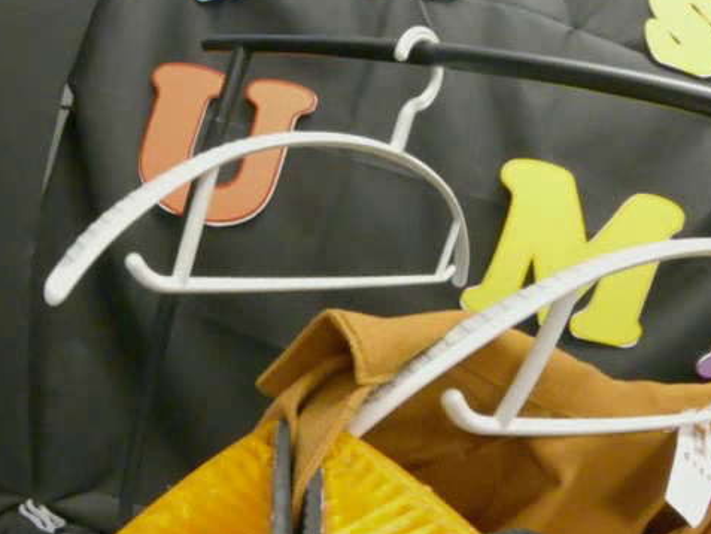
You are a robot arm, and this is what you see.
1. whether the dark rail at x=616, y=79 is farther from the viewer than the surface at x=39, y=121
no
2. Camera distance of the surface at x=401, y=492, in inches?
about 4.1 in
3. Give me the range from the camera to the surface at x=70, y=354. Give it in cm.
about 78.7 cm
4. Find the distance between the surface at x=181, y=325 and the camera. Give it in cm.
about 73.5 cm
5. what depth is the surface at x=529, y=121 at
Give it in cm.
about 66.5 cm
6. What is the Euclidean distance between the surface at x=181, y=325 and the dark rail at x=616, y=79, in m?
about 0.710 m
